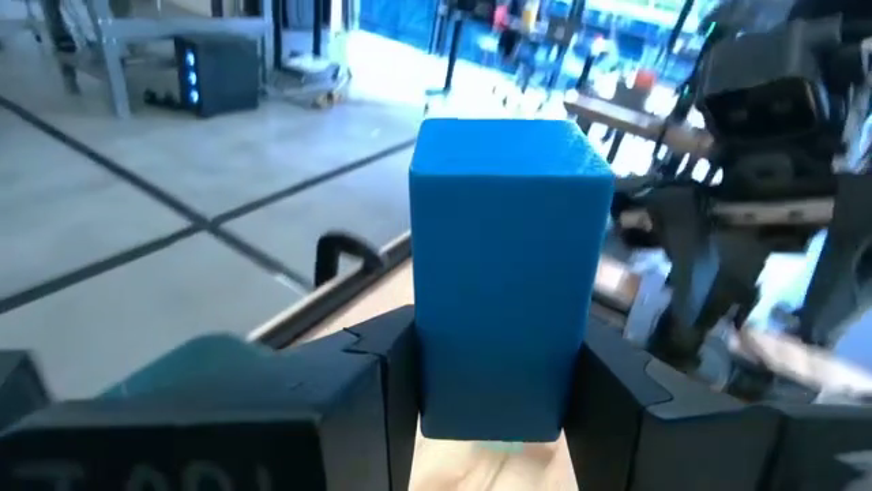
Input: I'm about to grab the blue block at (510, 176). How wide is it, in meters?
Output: 0.031 meters
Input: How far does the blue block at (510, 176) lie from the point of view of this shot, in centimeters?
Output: 6.7 centimeters
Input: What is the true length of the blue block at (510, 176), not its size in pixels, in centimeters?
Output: 6.7 centimeters
